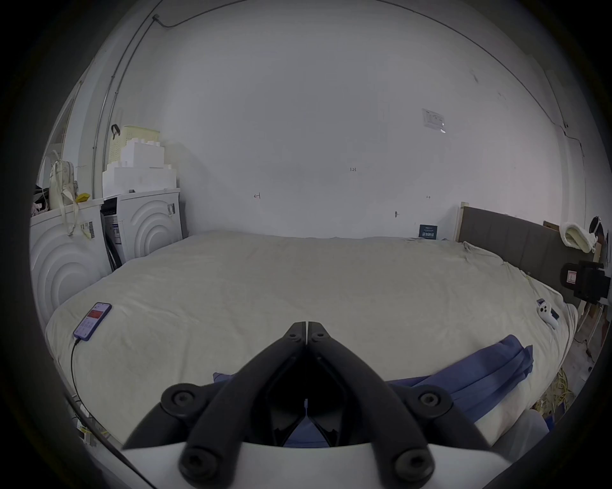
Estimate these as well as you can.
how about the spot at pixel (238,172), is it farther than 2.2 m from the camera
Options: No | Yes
No
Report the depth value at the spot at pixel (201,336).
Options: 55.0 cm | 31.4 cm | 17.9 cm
31.4 cm
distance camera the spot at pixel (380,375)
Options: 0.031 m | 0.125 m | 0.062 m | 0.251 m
0.251 m
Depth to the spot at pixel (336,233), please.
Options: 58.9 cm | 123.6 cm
123.6 cm
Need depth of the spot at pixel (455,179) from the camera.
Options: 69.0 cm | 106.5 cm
106.5 cm
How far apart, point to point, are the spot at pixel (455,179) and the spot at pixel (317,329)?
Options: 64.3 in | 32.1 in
64.3 in
